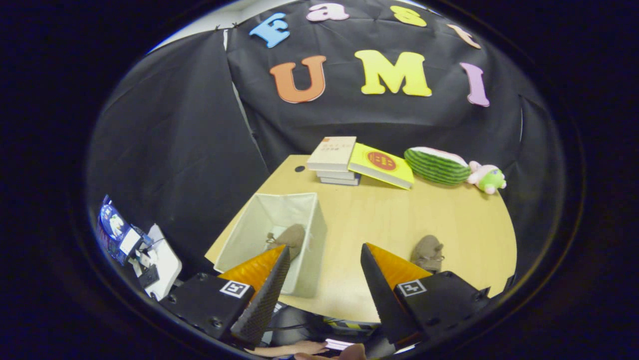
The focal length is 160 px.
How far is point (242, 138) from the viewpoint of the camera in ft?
3.094

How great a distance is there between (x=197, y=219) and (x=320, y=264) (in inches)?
35.08

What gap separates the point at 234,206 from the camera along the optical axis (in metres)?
1.017

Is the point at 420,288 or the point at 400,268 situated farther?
the point at 400,268

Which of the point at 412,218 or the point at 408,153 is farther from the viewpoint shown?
the point at 408,153

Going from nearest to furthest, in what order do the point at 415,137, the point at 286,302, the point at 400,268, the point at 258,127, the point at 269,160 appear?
1. the point at 400,268
2. the point at 286,302
3. the point at 415,137
4. the point at 258,127
5. the point at 269,160

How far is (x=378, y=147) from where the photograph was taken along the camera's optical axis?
844 millimetres

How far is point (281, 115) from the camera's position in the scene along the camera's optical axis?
878mm

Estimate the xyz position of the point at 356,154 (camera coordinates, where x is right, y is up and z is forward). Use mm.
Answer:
(123, 148, 640)

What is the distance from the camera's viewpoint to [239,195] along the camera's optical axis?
1031 mm

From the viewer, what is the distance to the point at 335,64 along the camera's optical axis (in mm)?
588

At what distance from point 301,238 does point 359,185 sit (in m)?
0.348

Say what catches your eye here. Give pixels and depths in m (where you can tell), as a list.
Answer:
- open pale fabric storage box [263,216]: 0.464 m
- small pink-and-green plush toy [487,178]
- watermelon-slice plush [437,165]: 0.508 m
- wooden table [449,225]: 0.399 m
- yellow book [381,165]: 0.602 m

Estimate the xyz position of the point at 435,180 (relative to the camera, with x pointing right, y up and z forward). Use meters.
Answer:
(0.443, 0.026, 0.554)

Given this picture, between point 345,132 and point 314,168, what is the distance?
0.352 metres

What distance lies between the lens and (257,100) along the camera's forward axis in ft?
2.718

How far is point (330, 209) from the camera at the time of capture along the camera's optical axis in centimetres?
58.4

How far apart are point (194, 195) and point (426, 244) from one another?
3.759 feet
